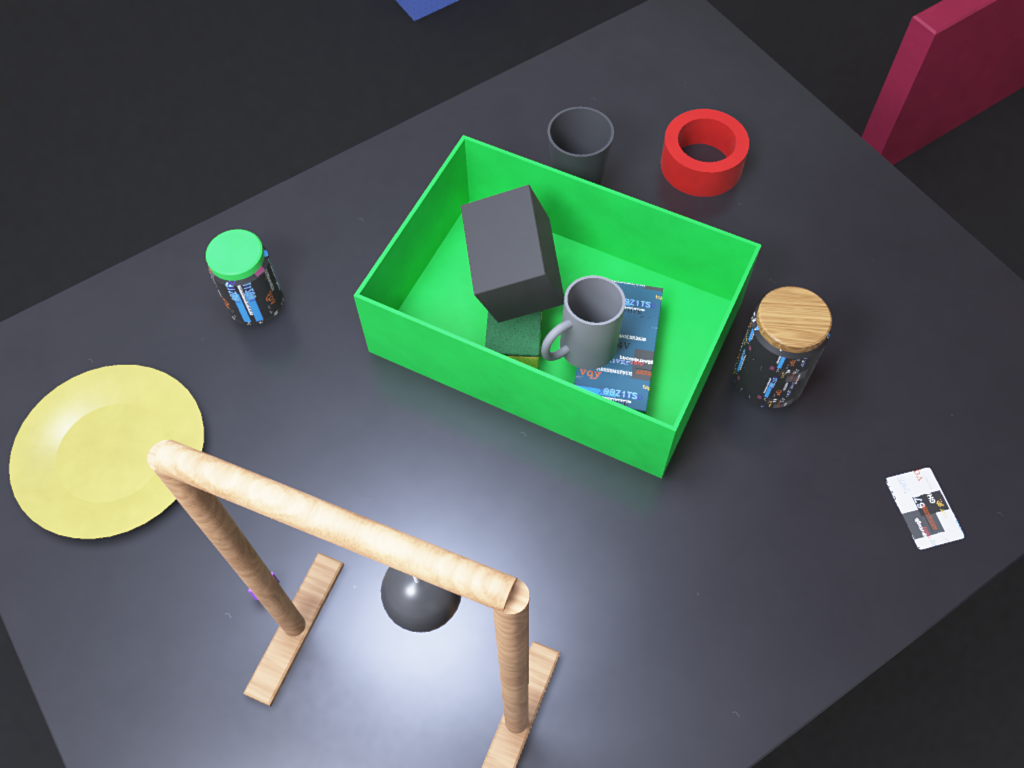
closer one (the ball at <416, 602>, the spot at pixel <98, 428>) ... ball at <416, 602>
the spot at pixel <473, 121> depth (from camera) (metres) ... 1.374
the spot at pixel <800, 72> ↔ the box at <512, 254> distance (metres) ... 1.596
